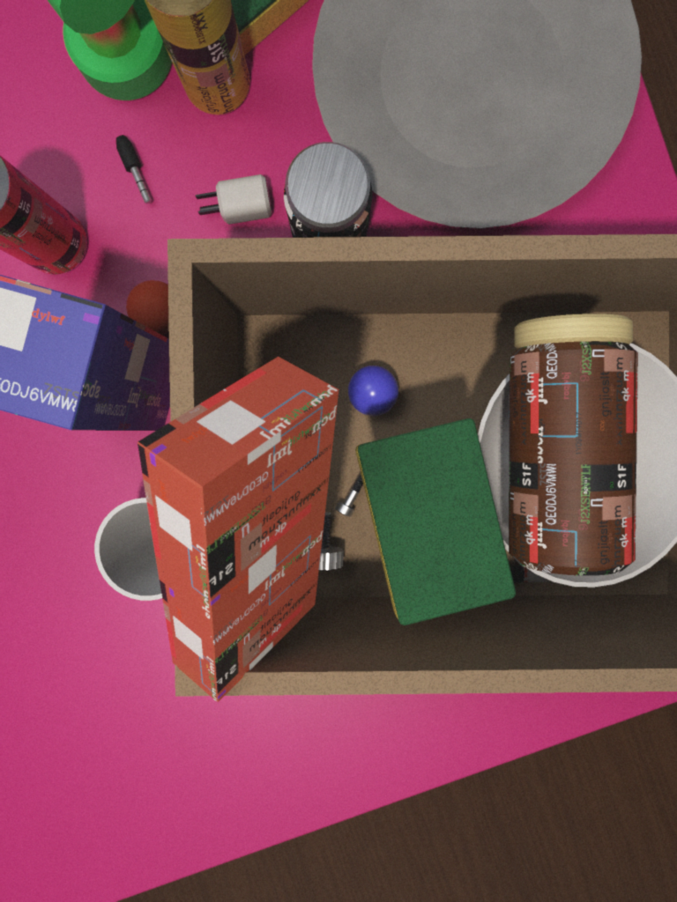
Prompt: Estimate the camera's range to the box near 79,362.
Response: About 351 mm

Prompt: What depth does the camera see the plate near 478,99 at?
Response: About 527 mm

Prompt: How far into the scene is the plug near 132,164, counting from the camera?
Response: About 520 mm

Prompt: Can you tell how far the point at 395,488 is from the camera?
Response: About 399 mm

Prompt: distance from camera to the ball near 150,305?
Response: About 494 mm

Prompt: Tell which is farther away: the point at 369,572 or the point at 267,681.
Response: The point at 369,572

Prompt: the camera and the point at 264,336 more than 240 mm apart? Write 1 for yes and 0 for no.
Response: 1

